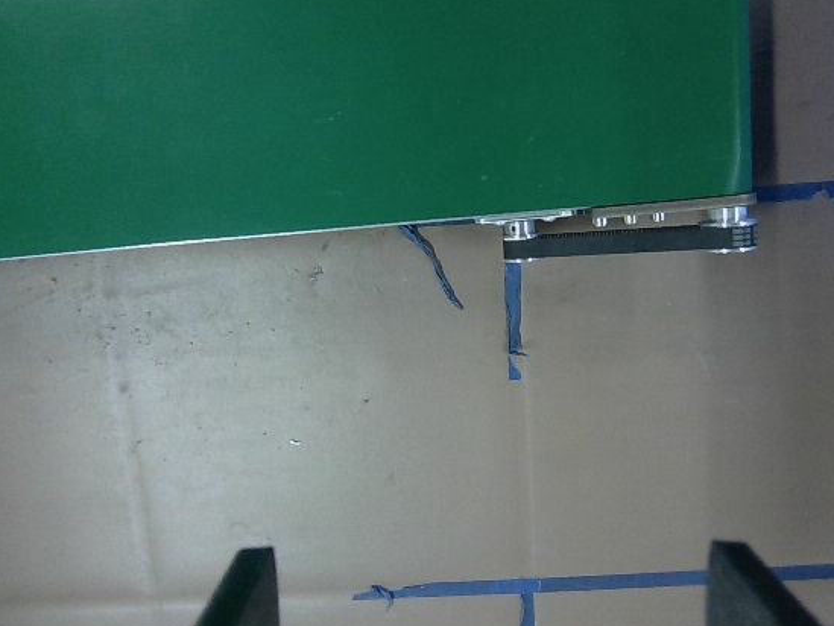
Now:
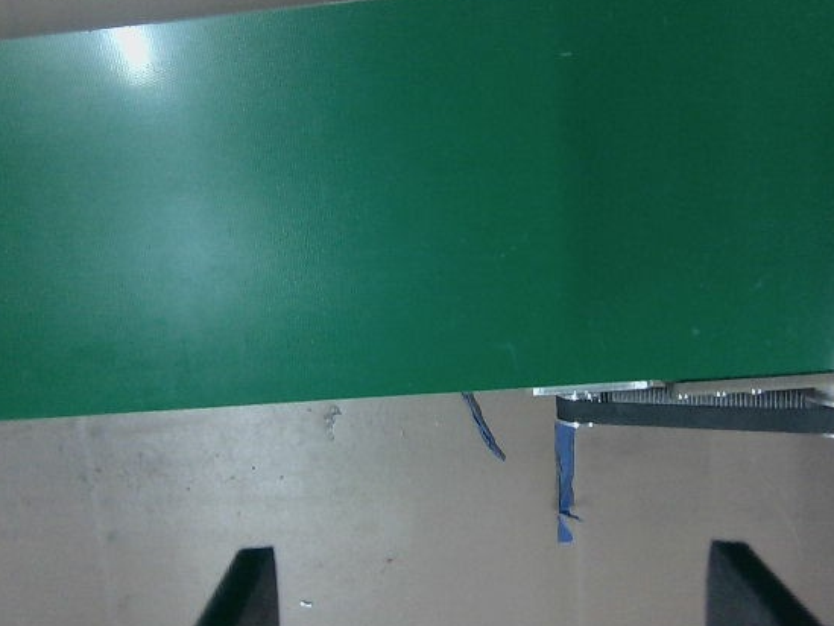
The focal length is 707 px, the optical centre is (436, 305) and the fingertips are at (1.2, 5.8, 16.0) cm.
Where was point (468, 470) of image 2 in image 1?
[432, 319]
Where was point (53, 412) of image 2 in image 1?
[71, 247]
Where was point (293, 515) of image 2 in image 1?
[283, 363]
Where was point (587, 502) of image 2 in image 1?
[532, 344]
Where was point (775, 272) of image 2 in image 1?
[671, 102]
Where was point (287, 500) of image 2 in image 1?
[278, 350]
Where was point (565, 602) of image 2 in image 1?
[516, 433]
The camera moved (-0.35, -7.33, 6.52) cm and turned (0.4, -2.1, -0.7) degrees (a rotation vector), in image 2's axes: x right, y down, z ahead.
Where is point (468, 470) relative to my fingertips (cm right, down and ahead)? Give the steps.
Same point in image 1: (432, 319)
Lens distortion: small
Without the rotation = (432, 319) rotated by (-0.4, 2.1, 0.7) degrees = (458, 324)
Shift in y = 324 - 470 = -146 px
Pixels from centre = 324 - 305 = 19 px
Depth = (focal length · move down - pixels from centre · move ahead) / shift = (707 · (-7.33) - 19 · 6.52) / (-146) = (-5182.31 - 123.88) / (-146) = -5306.19 / (-146) = 36.3 cm
Right of the camera = (x - centre x) · depth / focal length = (468 - 436) · 36.3 / 707 = 1.6 cm
Down from the camera = (y - centre y) · depth / focal length = (470 - 305) · 36.3 / 707 = 8.5 cm
From the fingertips = (right, down, depth) - fingertips = (1.6, 8.5, 36.3) - (1.2, 5.8, 16.0) = (0.4, 2.7, 20.3) cm
Between the fingers? no
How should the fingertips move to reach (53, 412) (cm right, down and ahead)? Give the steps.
Same point in image 1: (71, 247)
Lens distortion: small
Without the rotation = (71, 247) rotated by (-0.4, 2.1, 0.7) degrees = (104, 249)
Shift in y = 249 - 412 = -163 px
Pixels from centre = 249 - 305 = -56 px
Depth = (focal length · move down - pixels from centre · move ahead) / shift = (707 · (-7.33) - (-56) · 6.52) / (-163) = (-5182.31 - (-365.12)) / (-163) = -4817.19 / (-163) = 29.6 cm
Right of the camera = (x - centre x) · depth / focal length = (53 - 436) · 29.6 / 707 = -16.0 cm
Down from the camera = (y - centre y) · depth / focal length = (412 - 305) · 29.6 / 707 = 4.5 cm
From the fingertips = (right, down, depth) - fingertips = (-16.0, 4.5, 29.6) - (1.2, 5.8, 16.0) = (-17.2, -1.3, 13.6) cm
Between the fingers? no
